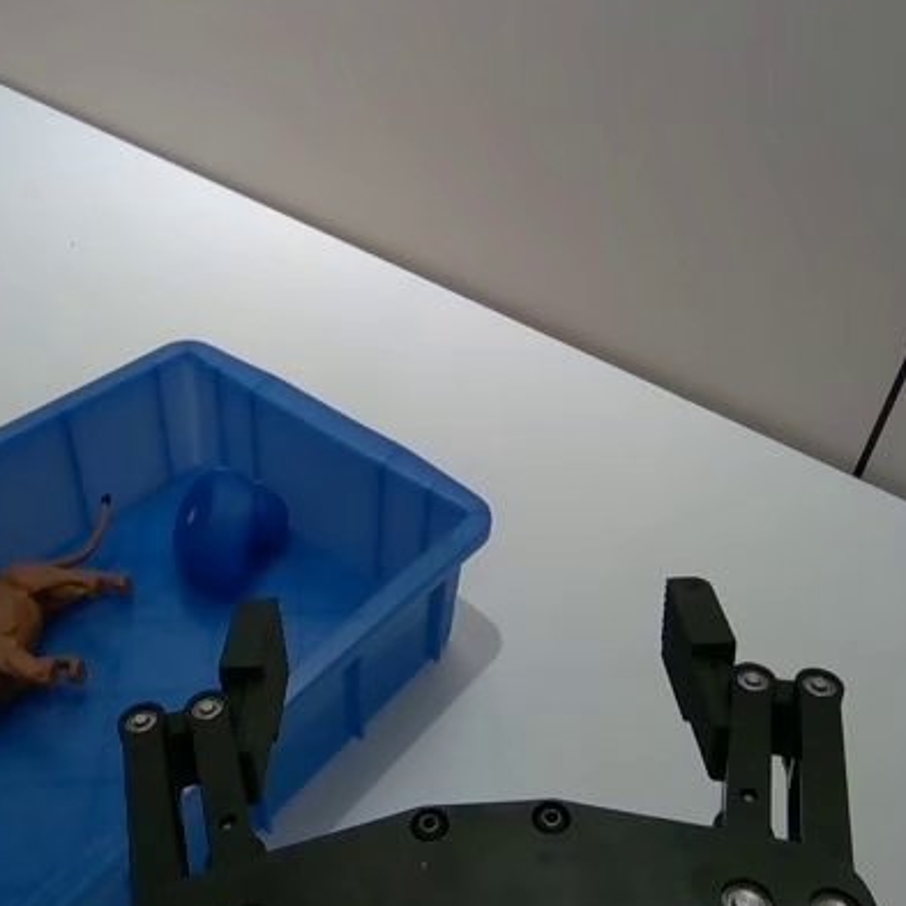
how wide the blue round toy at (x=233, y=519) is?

approximately 4.5 cm

